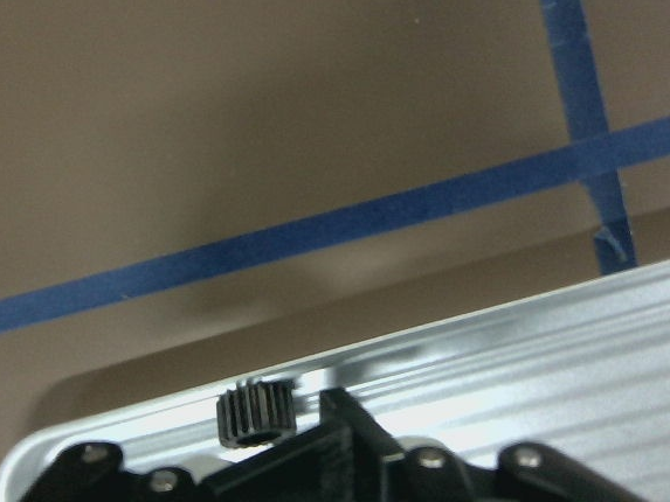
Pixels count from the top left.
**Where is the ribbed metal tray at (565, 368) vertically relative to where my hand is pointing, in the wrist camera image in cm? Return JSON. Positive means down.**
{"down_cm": -1.9}

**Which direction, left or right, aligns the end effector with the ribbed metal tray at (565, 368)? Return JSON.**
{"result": "right"}

